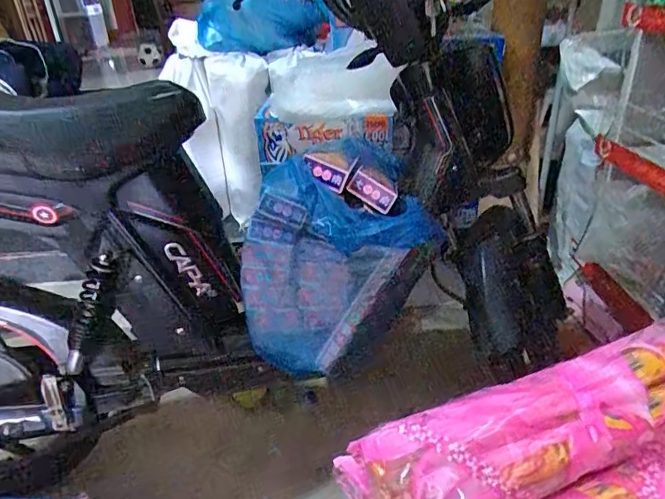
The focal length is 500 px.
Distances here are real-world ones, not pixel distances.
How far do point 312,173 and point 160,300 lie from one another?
1.172ft

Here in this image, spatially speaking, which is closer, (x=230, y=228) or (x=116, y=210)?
(x=116, y=210)

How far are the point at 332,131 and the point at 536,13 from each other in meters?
0.959

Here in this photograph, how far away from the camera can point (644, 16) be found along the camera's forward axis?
3.925ft

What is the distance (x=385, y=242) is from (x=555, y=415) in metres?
0.509

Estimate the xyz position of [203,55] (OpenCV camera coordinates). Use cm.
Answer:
(-44.9, -67.2, 172.3)

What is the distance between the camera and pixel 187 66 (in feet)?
5.882

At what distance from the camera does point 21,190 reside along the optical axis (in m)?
0.751

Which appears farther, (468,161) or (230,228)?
(230,228)

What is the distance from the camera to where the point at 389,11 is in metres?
0.978

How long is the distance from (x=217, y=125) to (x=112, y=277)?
1160 millimetres

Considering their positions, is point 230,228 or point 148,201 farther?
point 230,228

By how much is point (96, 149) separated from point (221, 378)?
463 millimetres

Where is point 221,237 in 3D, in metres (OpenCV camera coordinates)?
(-0.199, -0.021, 0.888)

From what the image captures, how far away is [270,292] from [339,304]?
128 mm

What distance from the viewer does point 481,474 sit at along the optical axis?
35.8 cm

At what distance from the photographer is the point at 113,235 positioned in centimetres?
82.0

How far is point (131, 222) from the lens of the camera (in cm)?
81.1

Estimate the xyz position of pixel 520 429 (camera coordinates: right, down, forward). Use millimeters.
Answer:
(144, 138, 380)

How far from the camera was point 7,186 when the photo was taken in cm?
74.5

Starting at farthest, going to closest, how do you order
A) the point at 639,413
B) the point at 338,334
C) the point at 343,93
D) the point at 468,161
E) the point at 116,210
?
the point at 343,93
the point at 468,161
the point at 338,334
the point at 116,210
the point at 639,413

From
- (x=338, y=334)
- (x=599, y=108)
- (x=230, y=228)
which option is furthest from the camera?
(x=230, y=228)

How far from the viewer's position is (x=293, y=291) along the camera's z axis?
2.933 feet
